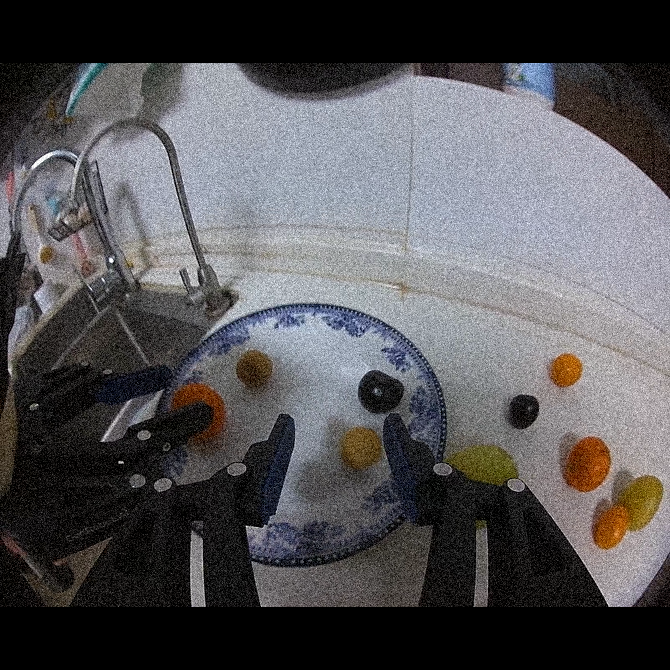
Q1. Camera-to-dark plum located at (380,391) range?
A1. 0.164 meters

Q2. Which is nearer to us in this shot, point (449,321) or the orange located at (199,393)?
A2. the orange located at (199,393)

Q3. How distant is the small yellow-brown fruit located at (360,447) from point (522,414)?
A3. 0.120 meters

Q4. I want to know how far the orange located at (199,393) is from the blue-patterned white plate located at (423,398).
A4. 0.155 meters

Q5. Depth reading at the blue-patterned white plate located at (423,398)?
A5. 0.172 meters

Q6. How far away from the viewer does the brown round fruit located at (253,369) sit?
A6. 0.184 meters

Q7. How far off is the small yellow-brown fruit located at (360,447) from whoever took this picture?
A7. 0.138 meters

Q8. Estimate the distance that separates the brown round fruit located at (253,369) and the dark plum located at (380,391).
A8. 0.093 meters

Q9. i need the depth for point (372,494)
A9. 0.130 meters

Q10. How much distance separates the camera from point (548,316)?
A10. 0.230 meters

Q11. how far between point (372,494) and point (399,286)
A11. 0.230 meters

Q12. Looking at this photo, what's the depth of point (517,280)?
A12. 0.229 meters

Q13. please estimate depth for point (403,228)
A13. 0.253 meters

